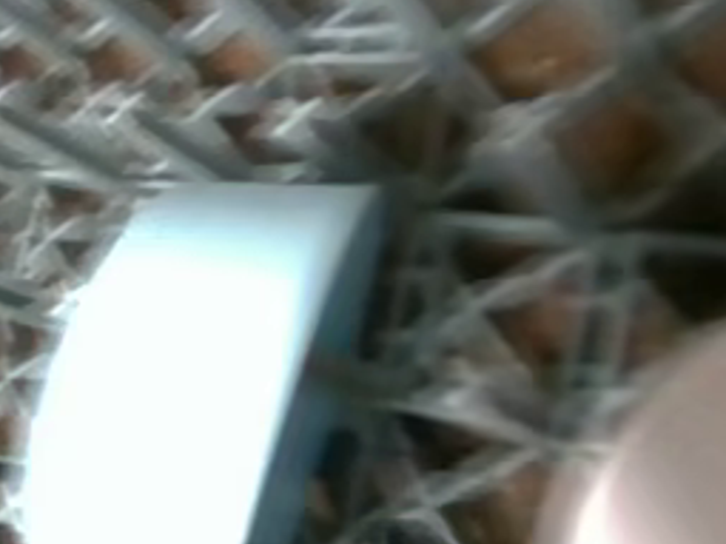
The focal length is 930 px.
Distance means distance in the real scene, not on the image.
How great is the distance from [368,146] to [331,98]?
0.023 metres

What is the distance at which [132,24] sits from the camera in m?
0.319

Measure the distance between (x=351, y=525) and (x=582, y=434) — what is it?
67mm

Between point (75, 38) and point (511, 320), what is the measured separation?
0.678ft

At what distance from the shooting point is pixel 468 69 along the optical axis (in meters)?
0.284

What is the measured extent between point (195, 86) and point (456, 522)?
0.175 m

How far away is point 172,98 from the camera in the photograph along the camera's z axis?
338 millimetres

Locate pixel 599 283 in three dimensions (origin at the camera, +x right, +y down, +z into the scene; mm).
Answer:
(59, 3, 255)

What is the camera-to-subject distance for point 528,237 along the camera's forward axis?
0.868ft

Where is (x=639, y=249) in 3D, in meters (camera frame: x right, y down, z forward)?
(0.067, -0.006, 0.252)

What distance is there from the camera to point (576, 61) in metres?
0.276

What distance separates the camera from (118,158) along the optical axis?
310mm

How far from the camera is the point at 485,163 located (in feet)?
0.897

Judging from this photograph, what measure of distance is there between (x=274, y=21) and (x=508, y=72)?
8.3 centimetres

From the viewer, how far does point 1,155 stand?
0.324 m

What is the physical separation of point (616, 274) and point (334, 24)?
0.403ft

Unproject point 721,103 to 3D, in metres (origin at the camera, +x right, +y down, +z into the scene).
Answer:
(0.089, -0.043, 0.257)

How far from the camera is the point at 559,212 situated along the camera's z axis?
0.263m
